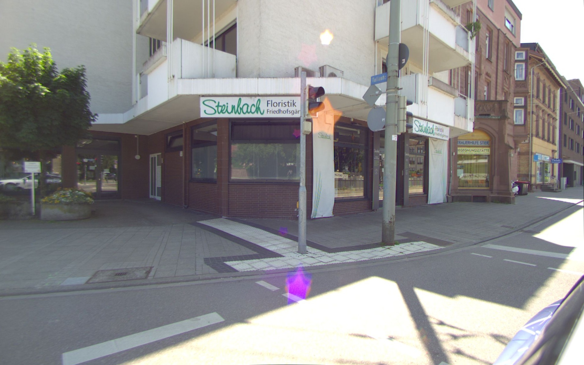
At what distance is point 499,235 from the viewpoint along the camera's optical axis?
324 inches

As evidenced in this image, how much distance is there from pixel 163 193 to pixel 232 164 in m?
5.71

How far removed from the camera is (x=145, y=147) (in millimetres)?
15478

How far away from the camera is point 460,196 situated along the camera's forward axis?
1646cm

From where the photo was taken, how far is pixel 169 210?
35.6 ft

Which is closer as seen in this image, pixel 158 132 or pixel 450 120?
pixel 450 120

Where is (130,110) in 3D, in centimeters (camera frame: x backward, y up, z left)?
(-1111, 242, 579)

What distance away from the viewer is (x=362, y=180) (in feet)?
37.5

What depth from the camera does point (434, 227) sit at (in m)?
8.82

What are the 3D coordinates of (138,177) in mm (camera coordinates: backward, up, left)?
(-15280, 77, 7584)

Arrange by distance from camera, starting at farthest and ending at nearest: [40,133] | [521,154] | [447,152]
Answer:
1. [521,154]
2. [447,152]
3. [40,133]

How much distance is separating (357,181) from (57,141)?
9857 millimetres

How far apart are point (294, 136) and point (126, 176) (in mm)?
9534

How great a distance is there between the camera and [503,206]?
567 inches

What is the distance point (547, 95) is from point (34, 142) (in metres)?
43.2

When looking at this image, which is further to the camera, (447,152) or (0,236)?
(447,152)

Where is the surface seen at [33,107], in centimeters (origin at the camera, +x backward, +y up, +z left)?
(-823, 188, 696)

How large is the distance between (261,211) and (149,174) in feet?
29.2

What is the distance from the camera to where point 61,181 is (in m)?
13.3

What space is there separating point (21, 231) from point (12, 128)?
2.78 m

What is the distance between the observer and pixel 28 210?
28.9ft

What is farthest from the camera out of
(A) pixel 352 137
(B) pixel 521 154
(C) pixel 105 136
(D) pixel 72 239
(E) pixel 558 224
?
(B) pixel 521 154

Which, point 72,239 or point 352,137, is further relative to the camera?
point 352,137
